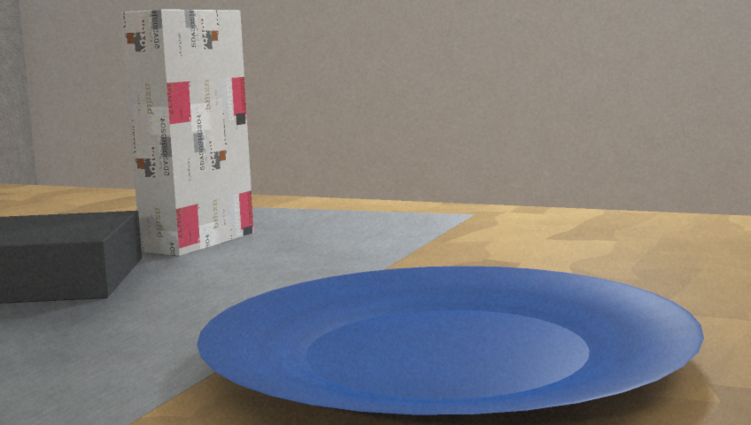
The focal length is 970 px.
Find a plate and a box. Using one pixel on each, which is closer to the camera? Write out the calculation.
Plate: pixel (450, 340), depth ≈ 48.7 cm
Box: pixel (188, 127), depth ≈ 72.8 cm
Comparison: 48.7 < 72.8
Closer: plate
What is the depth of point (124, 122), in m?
4.567
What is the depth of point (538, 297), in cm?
53.8
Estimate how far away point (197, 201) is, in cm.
74.2
